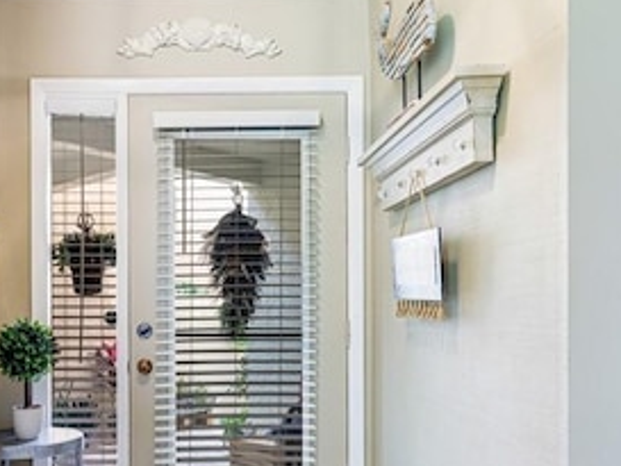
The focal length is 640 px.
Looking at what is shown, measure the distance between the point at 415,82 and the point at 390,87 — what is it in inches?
13.3

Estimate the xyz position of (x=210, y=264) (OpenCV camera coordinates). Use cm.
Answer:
(-45, 14, 274)

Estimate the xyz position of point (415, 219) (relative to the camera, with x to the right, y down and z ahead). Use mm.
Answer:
(346, -35, 2335)

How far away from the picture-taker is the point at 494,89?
1683mm

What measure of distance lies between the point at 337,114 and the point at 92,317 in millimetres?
1415

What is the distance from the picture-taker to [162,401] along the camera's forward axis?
2627 millimetres

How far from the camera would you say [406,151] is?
220cm

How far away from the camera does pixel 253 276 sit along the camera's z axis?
2.77m

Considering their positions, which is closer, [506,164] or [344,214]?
[506,164]

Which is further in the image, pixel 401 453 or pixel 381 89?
pixel 381 89

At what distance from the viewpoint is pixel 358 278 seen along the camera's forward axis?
2826 mm

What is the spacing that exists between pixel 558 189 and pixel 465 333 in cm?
57

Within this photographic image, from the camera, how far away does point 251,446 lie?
2671mm

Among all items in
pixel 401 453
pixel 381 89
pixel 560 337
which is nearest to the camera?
pixel 560 337

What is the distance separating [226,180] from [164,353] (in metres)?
0.80

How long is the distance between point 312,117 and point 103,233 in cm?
105

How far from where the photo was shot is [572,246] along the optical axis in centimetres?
138

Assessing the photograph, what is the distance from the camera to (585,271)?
1.37 m

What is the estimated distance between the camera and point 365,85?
2.95 m

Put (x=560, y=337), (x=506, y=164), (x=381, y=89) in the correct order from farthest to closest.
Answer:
(x=381, y=89)
(x=506, y=164)
(x=560, y=337)

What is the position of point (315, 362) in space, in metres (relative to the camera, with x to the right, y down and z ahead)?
(0.01, 0.57, 2.77)

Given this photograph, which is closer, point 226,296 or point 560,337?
point 560,337

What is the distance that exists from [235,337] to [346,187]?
2.68ft
